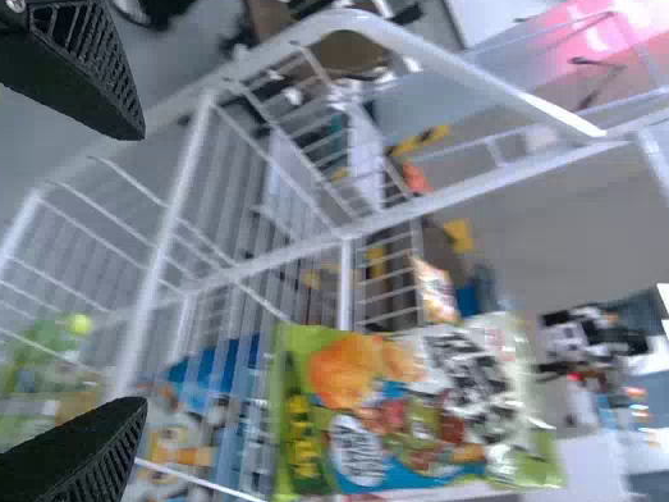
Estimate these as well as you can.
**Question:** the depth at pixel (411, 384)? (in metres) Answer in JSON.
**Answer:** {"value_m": 0.409}

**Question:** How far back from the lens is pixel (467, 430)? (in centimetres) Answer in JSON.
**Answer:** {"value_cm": 38.3}

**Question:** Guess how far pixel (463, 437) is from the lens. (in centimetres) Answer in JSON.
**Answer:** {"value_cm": 37.9}

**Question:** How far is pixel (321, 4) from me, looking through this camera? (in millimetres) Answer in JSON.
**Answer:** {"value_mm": 2382}

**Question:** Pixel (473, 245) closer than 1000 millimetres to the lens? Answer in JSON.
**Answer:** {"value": false}

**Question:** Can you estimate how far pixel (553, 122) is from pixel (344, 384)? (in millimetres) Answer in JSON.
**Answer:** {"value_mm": 331}

